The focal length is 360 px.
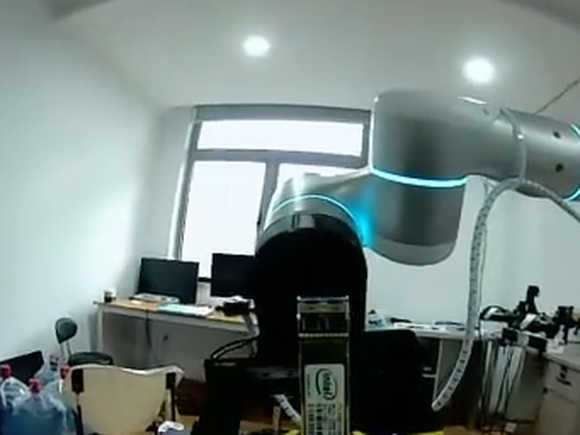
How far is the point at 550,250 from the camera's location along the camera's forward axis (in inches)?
101.10

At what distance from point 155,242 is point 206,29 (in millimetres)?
1994

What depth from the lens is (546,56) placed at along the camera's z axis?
5.463 ft

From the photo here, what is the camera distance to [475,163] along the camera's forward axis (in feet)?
1.00

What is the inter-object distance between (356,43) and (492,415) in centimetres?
279.1

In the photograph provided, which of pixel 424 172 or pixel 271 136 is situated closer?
pixel 424 172

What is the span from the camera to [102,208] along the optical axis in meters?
2.63

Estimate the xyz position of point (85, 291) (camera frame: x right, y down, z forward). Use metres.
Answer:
(-1.590, 0.479, 2.408)

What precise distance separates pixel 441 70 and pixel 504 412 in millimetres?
2443

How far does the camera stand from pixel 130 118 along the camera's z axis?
2878mm

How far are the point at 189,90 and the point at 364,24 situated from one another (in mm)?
1699

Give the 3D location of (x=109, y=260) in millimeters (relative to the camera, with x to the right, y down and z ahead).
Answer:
(-1514, 288, 2723)

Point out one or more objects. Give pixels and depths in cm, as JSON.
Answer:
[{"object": "module", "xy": [325, 384], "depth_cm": 9.1}]

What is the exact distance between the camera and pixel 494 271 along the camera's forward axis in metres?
2.65

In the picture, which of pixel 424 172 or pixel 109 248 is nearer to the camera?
pixel 424 172

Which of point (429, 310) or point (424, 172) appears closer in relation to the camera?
point (424, 172)

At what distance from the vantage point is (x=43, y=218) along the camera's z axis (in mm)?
1992

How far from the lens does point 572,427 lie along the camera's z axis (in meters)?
1.12
